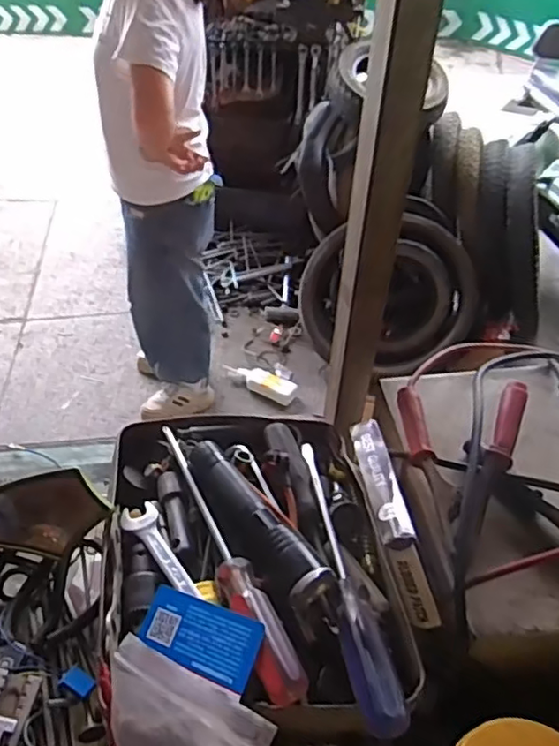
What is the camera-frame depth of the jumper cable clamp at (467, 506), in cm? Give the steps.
Edges: (523, 383), (455, 658)
Physical size across the view ≈ 19.5 cm
Apparent size = √((523 - 455)² + (658 - 383)²) = 283 px
Focal length ≈ 610 px
Distance from the camera = focal length · physical size / apparent size = 610 · 19.5 / 283 = 42.0 cm
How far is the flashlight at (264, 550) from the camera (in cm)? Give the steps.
Edges: (189, 448), (336, 625)
Physical size across the view ≈ 16.2 cm
Apparent size = √((336 - 189)² + (625 - 448)²) = 230 px
Distance from the camera = focal length · physical size / apparent size = 610 · 16.2 / 230 = 43.0 cm
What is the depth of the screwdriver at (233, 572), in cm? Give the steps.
Edges: (168, 428), (296, 705)
Physical size across the view ≈ 21.2 cm
Apparent size = √((296 - 168)² + (705 - 428)²) = 305 px
Distance from the camera = focal length · physical size / apparent size = 610 · 21.2 / 305 = 42.4 cm
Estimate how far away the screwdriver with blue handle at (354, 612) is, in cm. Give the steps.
Edges: (303, 448), (398, 737)
Physical size across the view ≈ 21.0 cm
Apparent size = √((398 - 303)² + (737 - 448)²) = 304 px
Distance from the camera = focal length · physical size / apparent size = 610 · 21.0 / 304 = 42.1 cm
